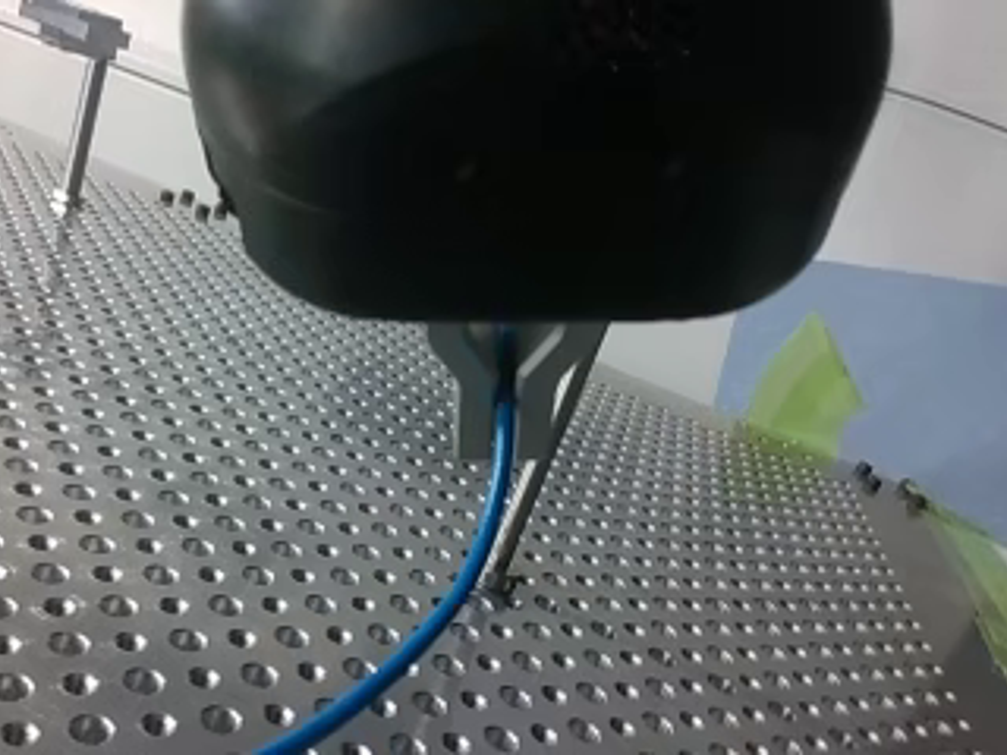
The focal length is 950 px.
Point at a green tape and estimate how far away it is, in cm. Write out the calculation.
Pixel: (807, 401)
Edge pixels: (770, 365), (857, 408)
Span in the image = sqrt((857 - 770)^2 + (408 - 365)^2) = 97 px
Actual span: about 6.8 cm
Distance = focal length * actual span / span in the image = 950 * 6.8 / 97 = 66.6 cm
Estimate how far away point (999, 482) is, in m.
0.823
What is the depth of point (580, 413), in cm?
54.9
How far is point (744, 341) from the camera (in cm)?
100.9
